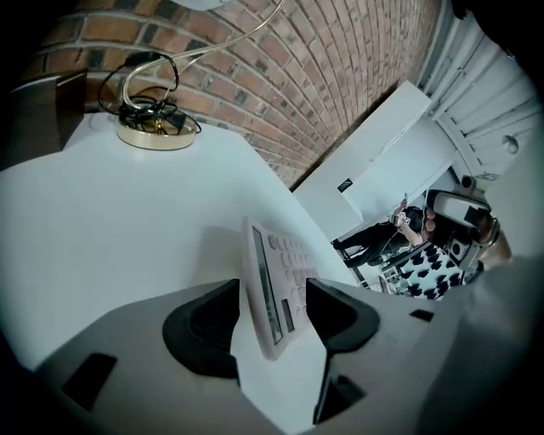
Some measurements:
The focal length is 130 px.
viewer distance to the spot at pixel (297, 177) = 116 cm.
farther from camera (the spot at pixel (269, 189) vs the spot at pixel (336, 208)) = The spot at pixel (336, 208).
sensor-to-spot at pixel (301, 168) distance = 102 cm.
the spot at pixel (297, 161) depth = 88 cm.
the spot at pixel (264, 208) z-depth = 23 cm.
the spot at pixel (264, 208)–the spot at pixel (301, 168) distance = 91 cm.
